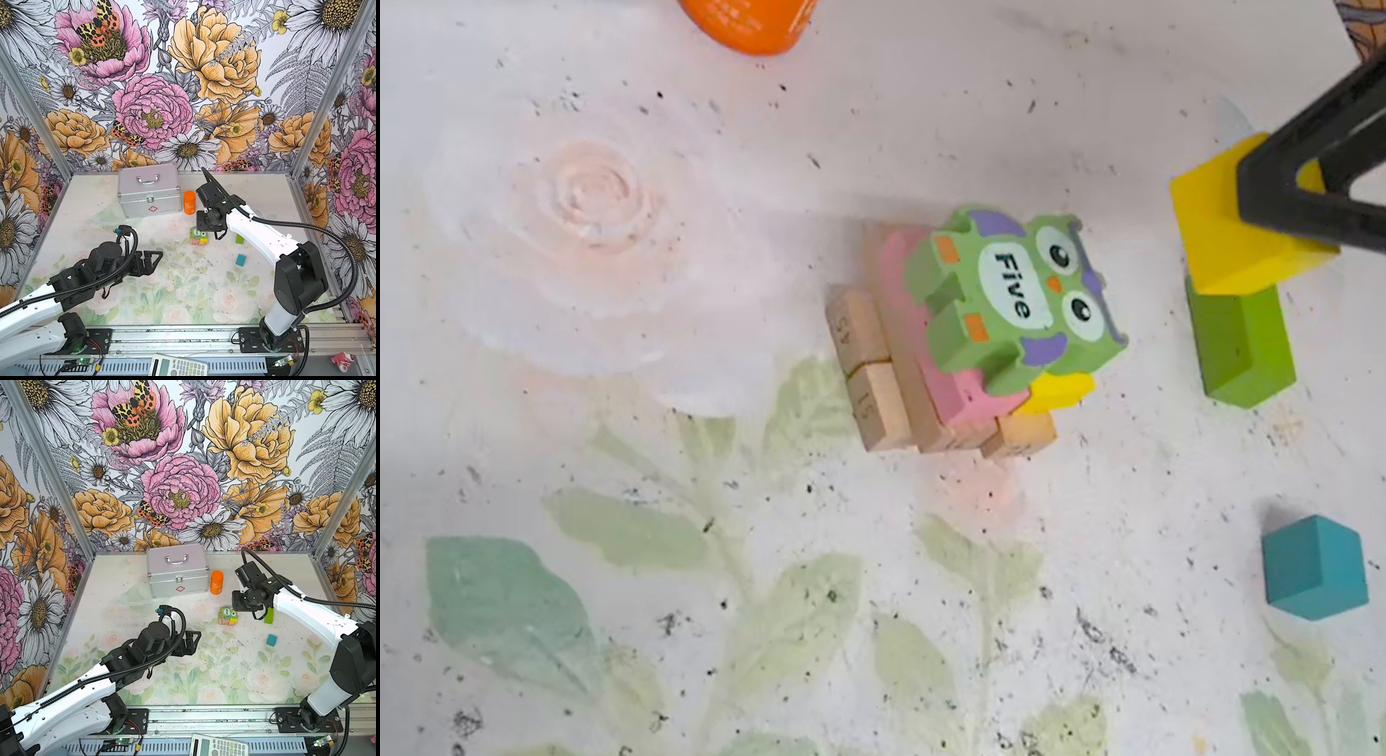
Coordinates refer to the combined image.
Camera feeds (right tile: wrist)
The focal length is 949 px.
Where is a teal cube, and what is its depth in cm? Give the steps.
Location: (1314, 563)
Opposite edges: (1262, 569), (1364, 558)
Apparent span = sqrt((1364 - 1262)^2 + (569 - 558)^2) = 103 px
True span: about 4.1 cm
Distance = focal length * true span / apparent span = 949 * 4.1 / 103 = 37.8 cm
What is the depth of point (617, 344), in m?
0.287
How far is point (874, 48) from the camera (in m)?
0.398
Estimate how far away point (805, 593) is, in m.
0.292
